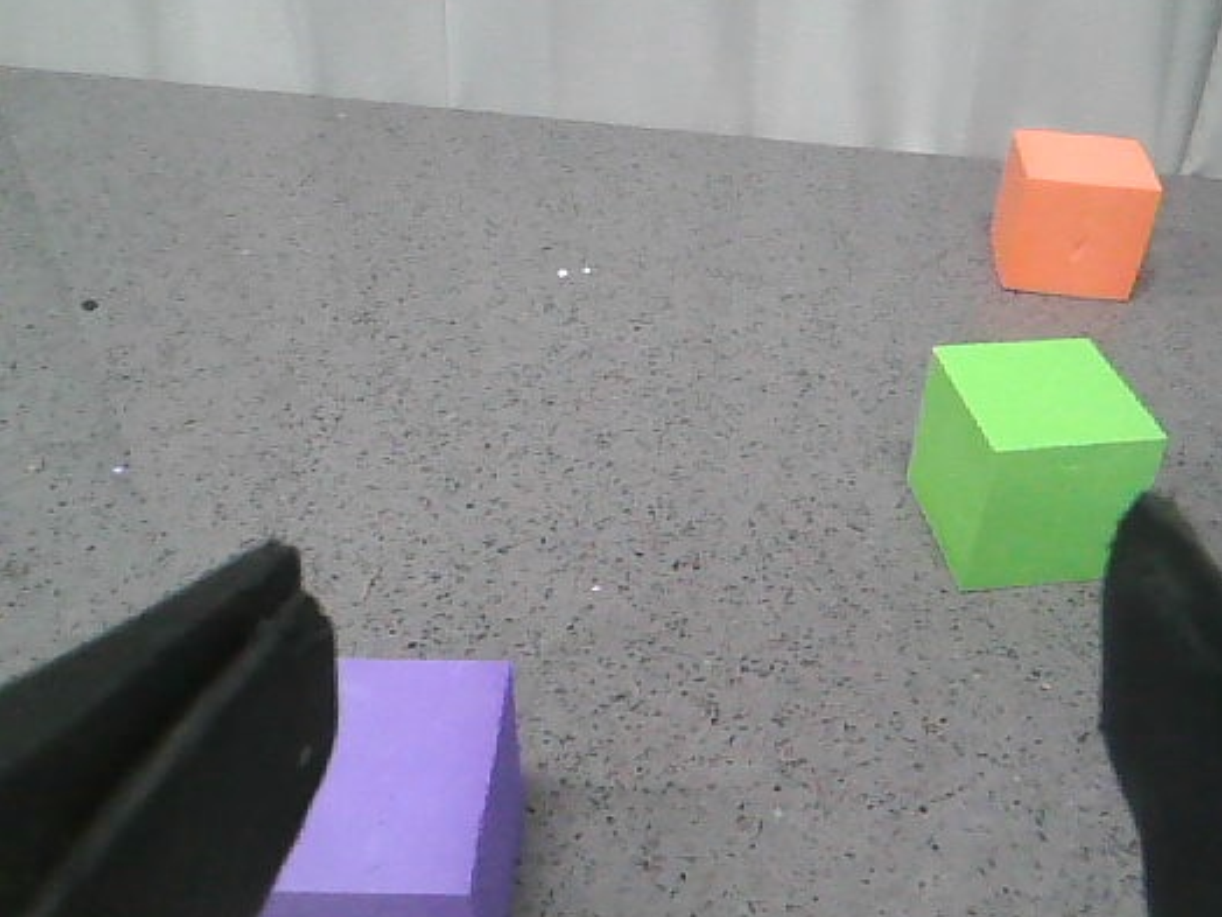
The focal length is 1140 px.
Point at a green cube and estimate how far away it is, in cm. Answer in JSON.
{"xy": [1036, 446], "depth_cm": 35.9}
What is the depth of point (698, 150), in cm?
67.3
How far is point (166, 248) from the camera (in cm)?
54.2
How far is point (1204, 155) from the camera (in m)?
0.681
